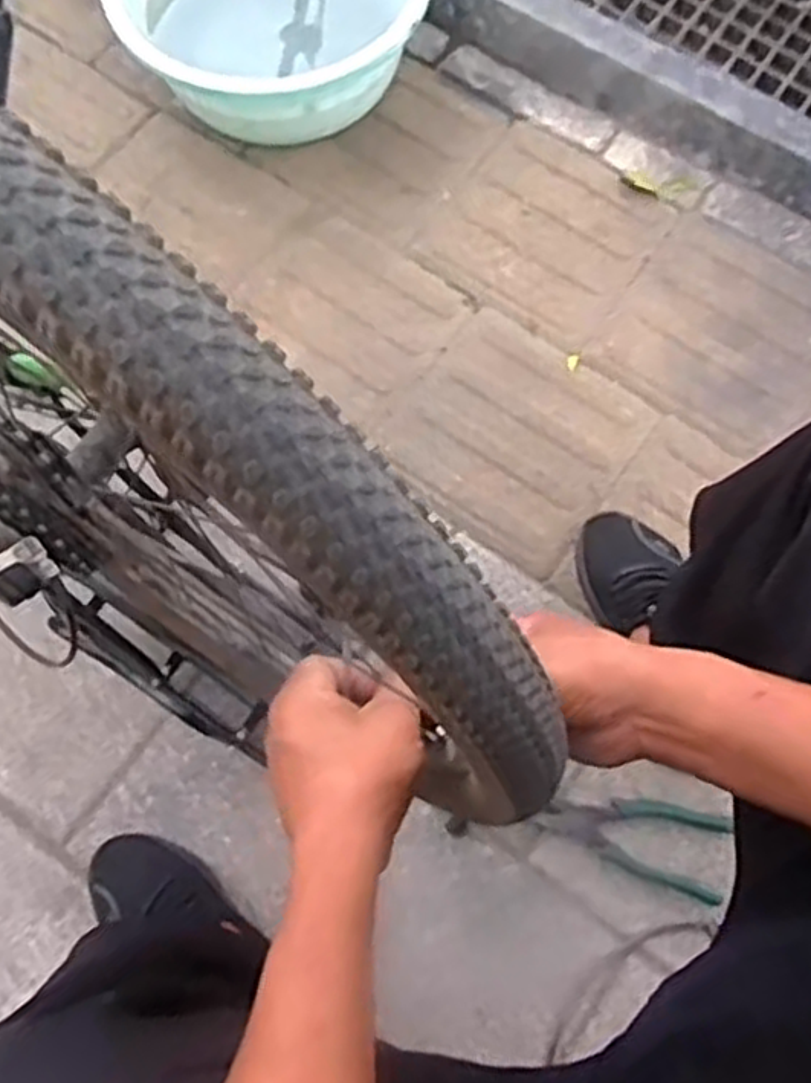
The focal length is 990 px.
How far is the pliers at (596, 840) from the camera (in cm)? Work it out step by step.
Edges: (541, 822), (721, 894)
Real size across the line of sight ≈ 18.7 cm
Size in the image = √((721 − 541)² + (894 − 822)²) = 194 px
Distance = focal length × real size / size in the image = 990 × 18.7 / 194 = 95.4 cm
